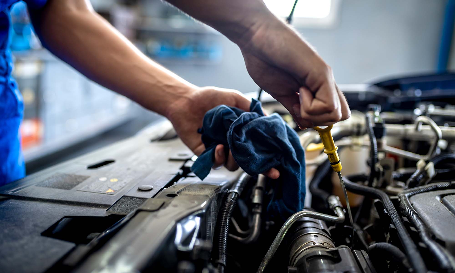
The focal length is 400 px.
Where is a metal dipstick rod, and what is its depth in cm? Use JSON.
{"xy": [334, 164], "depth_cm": 62.3}
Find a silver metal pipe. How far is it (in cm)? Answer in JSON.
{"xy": [404, 153], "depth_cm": 85.7}
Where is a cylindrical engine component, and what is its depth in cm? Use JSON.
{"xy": [309, 238], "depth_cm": 61.2}
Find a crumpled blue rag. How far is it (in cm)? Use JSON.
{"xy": [257, 152], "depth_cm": 63.5}
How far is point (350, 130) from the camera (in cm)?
92.5
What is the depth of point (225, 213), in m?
0.61
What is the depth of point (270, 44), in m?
0.53
